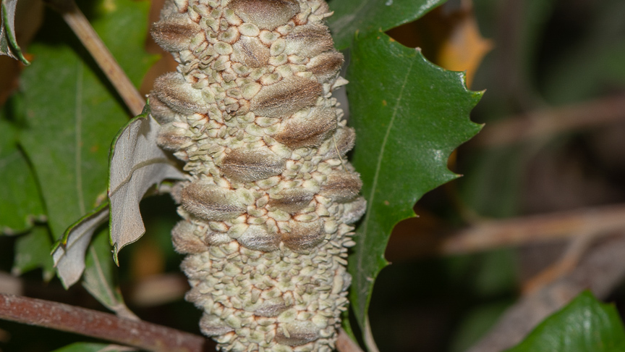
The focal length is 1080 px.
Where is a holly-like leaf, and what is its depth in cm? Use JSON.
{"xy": [77, 108], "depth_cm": 22.9}
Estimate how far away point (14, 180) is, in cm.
24.2
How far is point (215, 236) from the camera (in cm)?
19.1
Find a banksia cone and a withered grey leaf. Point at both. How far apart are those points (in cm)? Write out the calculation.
Banksia cone: at (260, 181), depth: about 18.9 cm
Withered grey leaf: at (135, 178), depth: about 19.4 cm
Offset in the image plane: about 2.3 cm
Depth offset = 19.4 - 18.9 = 0.5 cm
Total distance = sqrt(offset in the image plane^2 + depth offset^2) = sqrt(2.3^2 + 0.5^2) = 2.4 cm
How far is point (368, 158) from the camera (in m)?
0.208
